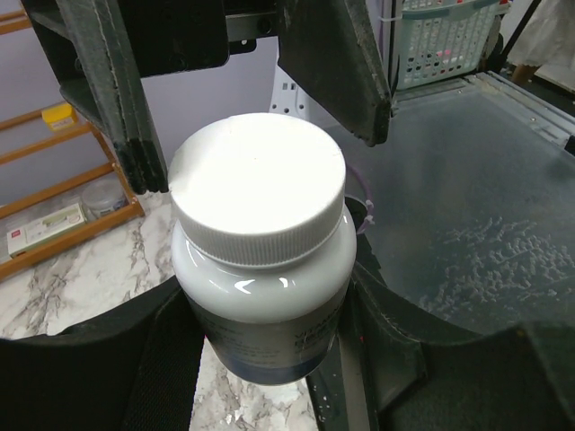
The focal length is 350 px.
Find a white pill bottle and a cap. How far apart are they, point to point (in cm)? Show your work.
White pill bottle: pixel (264, 238), depth: about 6.6 cm
Cap: pixel (256, 180), depth: about 7.4 cm
Difference in the image plane: about 1.2 cm
Depth difference = 7.4 - 6.6 = 0.8 cm
Straight-line distance = sqrt(difference in the image plane^2 + depth difference^2) = sqrt(1.2^2 + 0.8^2) = 1.4 cm
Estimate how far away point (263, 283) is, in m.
0.079
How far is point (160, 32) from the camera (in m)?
0.124
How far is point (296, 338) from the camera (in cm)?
9.4
